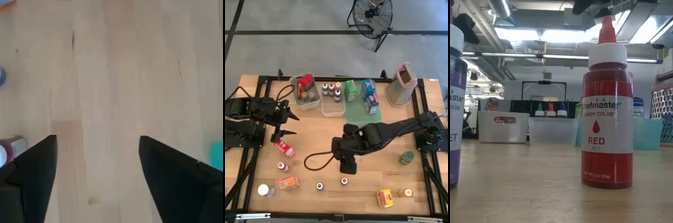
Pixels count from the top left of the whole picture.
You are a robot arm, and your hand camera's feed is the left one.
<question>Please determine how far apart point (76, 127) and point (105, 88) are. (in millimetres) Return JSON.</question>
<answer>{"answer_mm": 75}</answer>
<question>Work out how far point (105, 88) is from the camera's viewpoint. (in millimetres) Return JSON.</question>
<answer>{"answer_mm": 314}</answer>
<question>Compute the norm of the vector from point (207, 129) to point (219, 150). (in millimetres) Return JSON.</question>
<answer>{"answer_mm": 39}</answer>
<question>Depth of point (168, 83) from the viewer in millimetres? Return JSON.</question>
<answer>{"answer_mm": 332}</answer>
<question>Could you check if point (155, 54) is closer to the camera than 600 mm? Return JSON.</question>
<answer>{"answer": true}</answer>
